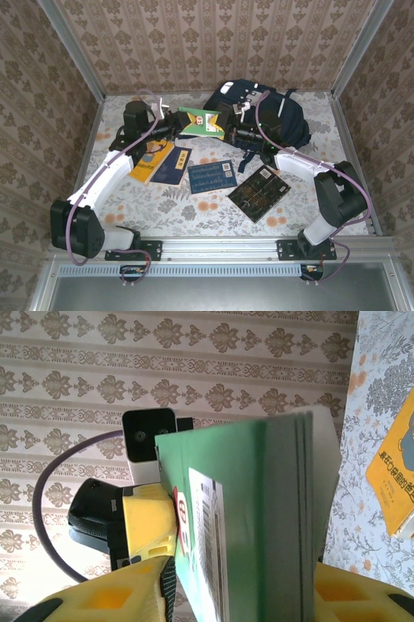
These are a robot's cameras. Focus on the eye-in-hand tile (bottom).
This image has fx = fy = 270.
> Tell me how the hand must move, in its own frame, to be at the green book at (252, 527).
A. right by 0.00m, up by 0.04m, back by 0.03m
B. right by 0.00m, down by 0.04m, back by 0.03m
A
